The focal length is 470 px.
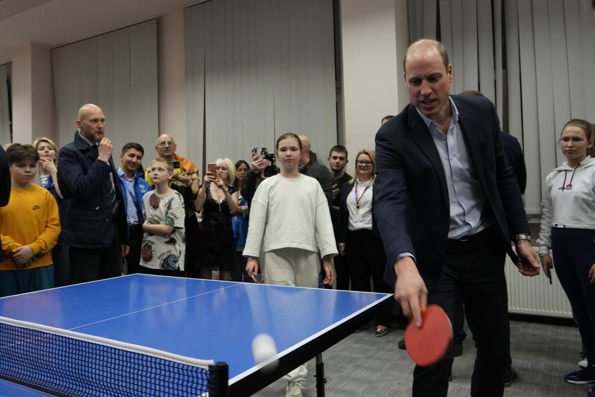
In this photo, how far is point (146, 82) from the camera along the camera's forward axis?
23.7 feet

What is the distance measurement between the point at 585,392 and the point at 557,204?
1197mm

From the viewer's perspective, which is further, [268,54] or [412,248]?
[268,54]

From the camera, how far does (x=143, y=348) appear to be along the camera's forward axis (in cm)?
117

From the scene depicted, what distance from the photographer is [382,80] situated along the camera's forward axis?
507cm

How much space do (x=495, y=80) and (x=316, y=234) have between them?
2.89 meters

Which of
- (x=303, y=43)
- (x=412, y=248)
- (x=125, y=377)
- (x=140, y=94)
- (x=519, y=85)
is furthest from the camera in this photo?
(x=140, y=94)

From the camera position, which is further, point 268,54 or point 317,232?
point 268,54

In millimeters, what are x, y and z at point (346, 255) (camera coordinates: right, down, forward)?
(487, 569, 4742)

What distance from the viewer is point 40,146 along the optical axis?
4.41 m

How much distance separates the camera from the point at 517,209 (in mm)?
1893

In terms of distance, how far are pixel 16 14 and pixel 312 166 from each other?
5290 millimetres

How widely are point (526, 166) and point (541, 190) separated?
0.90 ft

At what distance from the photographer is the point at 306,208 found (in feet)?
10.6

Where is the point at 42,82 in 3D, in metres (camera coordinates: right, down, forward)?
(-4.41, -2.01, 8.19)

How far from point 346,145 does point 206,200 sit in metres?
1.73

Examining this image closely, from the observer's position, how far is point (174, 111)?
23.6ft

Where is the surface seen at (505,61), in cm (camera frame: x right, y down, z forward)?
(213, -141, 487)

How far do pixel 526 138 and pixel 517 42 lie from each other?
0.98 metres

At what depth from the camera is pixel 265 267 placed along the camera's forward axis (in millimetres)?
3207

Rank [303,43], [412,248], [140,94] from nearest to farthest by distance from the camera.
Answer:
1. [412,248]
2. [303,43]
3. [140,94]

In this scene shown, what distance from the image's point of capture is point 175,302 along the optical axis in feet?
7.22

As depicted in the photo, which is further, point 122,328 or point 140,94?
point 140,94
